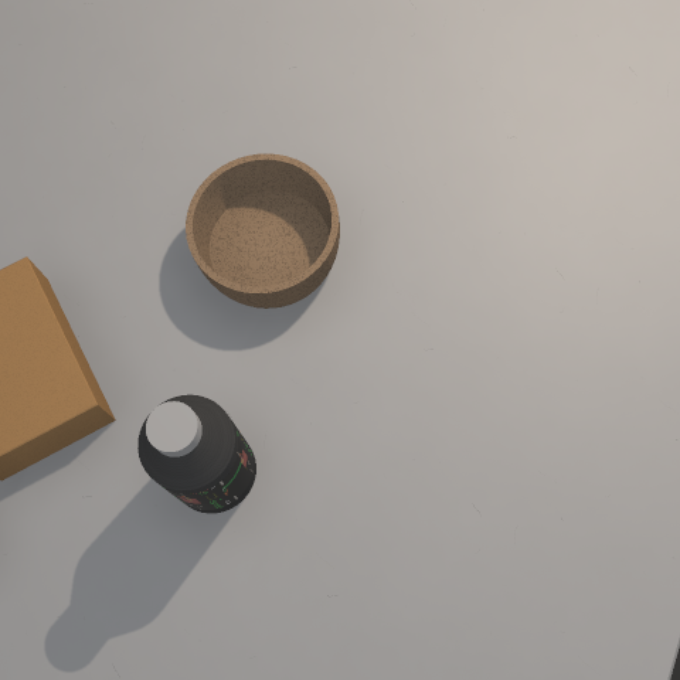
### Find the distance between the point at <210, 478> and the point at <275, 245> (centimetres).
21.1 cm

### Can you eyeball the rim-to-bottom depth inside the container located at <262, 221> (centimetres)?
4.0 cm

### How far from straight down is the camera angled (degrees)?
19 degrees

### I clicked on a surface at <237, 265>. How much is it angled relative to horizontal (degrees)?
0 degrees

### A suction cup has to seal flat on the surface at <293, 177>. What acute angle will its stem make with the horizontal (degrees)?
4 degrees

